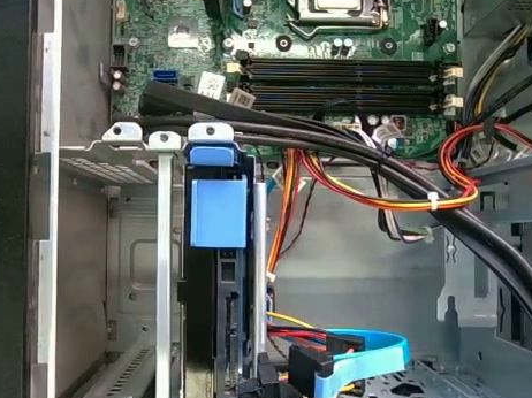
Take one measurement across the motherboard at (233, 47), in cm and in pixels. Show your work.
Actual size ≈ 24.2 cm
Opposite edges: (112, 47), (457, 47)
Size in pixels = 457 − 112 = 345 px
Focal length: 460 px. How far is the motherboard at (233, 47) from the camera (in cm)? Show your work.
Depth = focal length × actual size ÷ size in pixels = 460 × 24.2 ÷ 345 = 32.3 cm
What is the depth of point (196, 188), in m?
0.174
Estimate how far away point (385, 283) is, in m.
0.333
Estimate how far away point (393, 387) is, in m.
0.289
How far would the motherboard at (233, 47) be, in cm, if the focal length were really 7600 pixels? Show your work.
Depth = focal length × actual size ÷ size in pixels = 7600 × 24.2 ÷ 345 = 533.1 cm
